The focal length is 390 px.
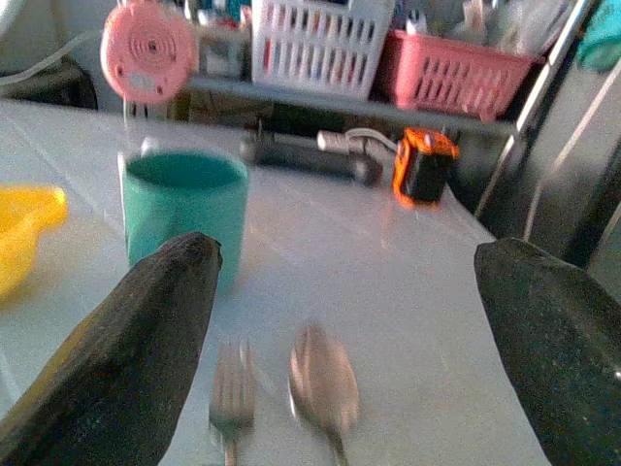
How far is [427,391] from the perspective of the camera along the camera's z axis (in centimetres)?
23.2

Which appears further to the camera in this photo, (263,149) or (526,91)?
(526,91)

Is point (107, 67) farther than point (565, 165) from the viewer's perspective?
No

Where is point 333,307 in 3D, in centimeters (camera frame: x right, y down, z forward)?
(1.7, 5.9, 29.0)

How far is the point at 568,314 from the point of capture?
67 mm

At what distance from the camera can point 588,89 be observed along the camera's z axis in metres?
0.60

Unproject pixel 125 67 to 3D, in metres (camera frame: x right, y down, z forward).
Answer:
(-0.263, -0.228, 0.555)

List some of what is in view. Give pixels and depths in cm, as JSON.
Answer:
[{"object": "spoon", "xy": [323, 378], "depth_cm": 21.2}]

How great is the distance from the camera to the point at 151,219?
0.22 meters

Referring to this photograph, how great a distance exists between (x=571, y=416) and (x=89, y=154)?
52.7cm

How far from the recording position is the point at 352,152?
1.750ft

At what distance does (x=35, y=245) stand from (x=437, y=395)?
25.7 cm

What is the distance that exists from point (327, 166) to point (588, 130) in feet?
1.37

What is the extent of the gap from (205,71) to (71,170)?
1.003ft

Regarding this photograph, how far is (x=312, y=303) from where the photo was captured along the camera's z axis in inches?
11.43

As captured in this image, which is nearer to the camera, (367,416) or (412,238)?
(367,416)

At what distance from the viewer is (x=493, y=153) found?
30.52 inches

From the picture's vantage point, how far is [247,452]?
7.12 inches
